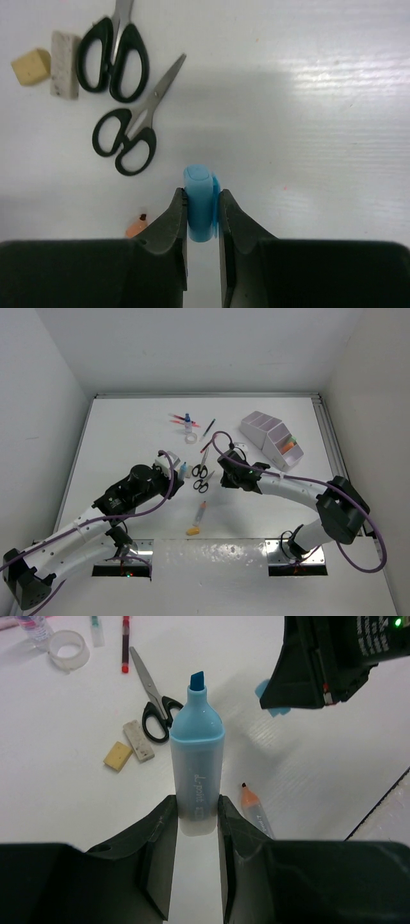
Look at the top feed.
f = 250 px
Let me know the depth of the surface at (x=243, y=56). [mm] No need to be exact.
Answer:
Around 185 millimetres.
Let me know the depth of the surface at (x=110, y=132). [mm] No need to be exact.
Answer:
Around 224 millimetres.
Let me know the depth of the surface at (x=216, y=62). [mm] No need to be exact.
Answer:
Around 190 millimetres.
